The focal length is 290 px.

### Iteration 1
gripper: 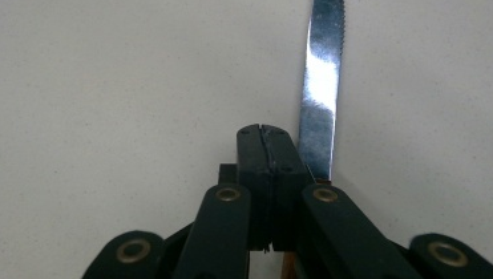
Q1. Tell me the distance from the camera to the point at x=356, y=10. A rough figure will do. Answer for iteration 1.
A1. 129 millimetres.


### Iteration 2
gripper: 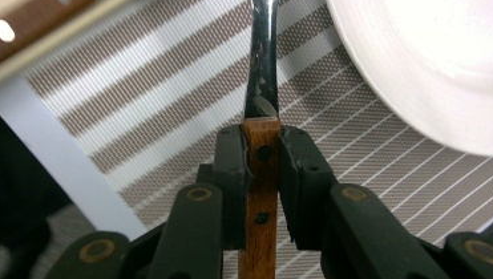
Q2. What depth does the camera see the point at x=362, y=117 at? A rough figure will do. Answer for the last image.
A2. Somewhere near 164 millimetres.

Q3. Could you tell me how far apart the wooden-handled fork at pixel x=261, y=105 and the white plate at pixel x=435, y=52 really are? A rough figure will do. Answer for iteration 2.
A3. Just about 116 millimetres.

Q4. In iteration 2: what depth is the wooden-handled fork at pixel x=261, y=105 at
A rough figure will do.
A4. Around 98 millimetres.

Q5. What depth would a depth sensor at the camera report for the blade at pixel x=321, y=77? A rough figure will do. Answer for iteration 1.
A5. Estimated at 124 millimetres.

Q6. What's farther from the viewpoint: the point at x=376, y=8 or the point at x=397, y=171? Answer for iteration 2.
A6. It would be the point at x=397, y=171.

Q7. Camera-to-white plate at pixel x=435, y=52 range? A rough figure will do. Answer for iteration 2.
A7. Depth: 155 millimetres.

